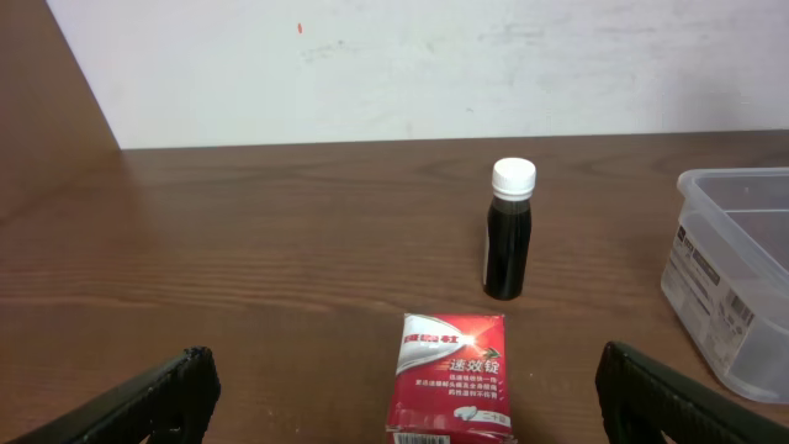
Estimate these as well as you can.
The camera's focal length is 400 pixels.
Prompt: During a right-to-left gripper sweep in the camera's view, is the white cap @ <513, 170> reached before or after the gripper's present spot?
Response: before

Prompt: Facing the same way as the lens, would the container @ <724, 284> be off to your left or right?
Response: right

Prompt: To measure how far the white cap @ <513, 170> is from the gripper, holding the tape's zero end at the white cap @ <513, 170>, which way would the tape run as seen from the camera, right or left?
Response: left

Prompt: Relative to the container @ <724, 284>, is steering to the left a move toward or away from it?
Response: away from

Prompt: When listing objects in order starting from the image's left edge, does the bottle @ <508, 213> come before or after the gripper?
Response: after

